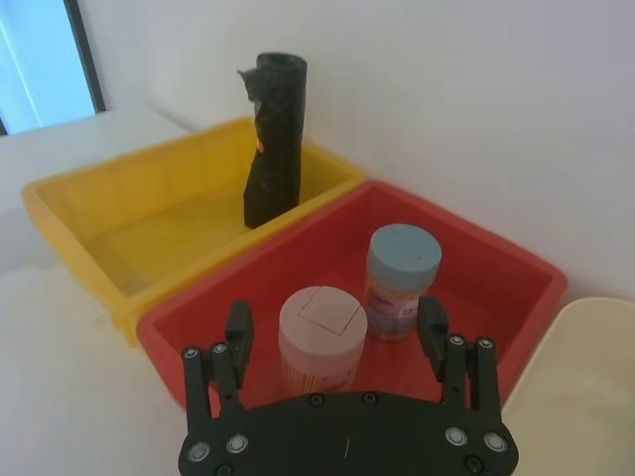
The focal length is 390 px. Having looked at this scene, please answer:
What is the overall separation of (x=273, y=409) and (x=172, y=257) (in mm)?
277

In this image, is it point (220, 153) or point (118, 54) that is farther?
point (118, 54)

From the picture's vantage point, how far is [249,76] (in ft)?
1.009

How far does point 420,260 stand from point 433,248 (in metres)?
0.016

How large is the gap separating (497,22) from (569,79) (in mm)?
59

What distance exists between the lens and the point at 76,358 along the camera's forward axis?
0.276 metres

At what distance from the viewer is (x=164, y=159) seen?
0.386m

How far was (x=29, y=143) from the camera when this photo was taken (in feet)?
1.613

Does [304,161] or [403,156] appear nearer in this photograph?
[403,156]

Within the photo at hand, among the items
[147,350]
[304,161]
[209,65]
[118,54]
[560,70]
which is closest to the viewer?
[147,350]

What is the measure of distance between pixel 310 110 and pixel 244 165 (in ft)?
0.349

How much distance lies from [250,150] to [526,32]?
29.7cm

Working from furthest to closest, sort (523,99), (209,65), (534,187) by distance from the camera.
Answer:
(209,65)
(534,187)
(523,99)

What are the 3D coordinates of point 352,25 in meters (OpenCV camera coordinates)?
(0.028, -0.177, 0.322)

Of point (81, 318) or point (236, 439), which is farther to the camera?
point (81, 318)

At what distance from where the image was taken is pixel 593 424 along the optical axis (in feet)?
0.863

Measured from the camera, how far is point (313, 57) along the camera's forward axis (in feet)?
1.196

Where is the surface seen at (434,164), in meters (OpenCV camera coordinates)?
(0.097, -0.062, 0.329)

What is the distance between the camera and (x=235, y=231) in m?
0.391

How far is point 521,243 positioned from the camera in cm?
30.5

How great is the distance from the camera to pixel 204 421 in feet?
0.401

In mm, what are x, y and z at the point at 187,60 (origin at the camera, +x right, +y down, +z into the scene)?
(-172, -231, 504)
